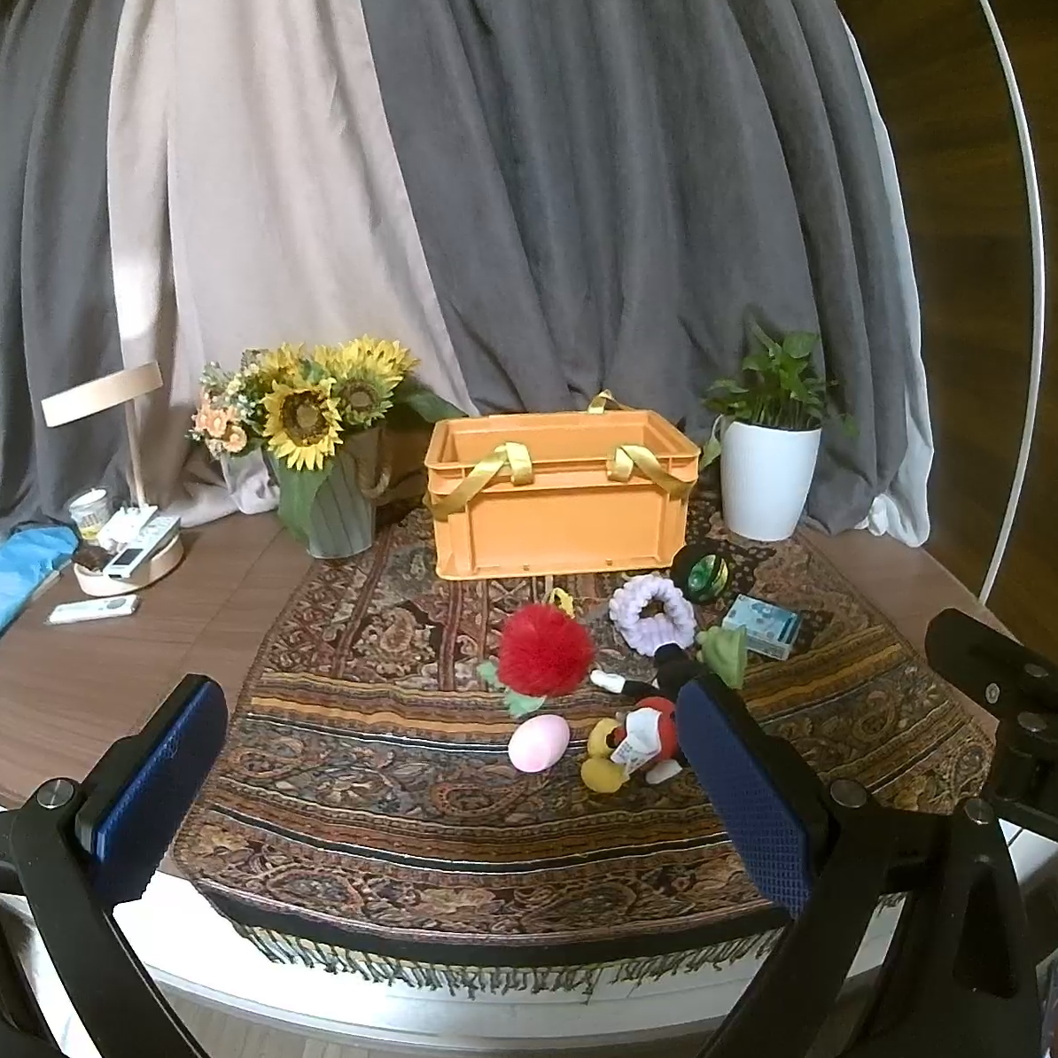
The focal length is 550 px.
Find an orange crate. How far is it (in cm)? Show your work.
Pixel: (560, 498)
Edge pixels: (425, 502), (695, 485)
Size in the image = √((695 − 425)² + (502 − 485)²) = 271 px
Real size ≈ 29.2 cm
Distance from the camera = focal length × real size / size in the image = 550 × 29.2 / 271 = 59.3 cm
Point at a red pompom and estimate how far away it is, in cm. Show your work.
Pixel: (543, 649)
Edge pixels: (535, 697), (556, 606)
Size in the image = √((556 − 535)² + (697 − 606)²) = 93 px
Real size ≈ 7.5 cm
Distance from the camera = focal length × real size / size in the image = 550 × 7.5 / 93 = 44.4 cm
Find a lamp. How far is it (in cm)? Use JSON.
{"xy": [105, 394], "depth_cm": 56.1}
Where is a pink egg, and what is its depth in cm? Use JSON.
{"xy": [536, 742], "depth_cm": 36.2}
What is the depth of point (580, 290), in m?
0.682
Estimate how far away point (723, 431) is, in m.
0.629
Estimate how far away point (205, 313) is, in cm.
69.3
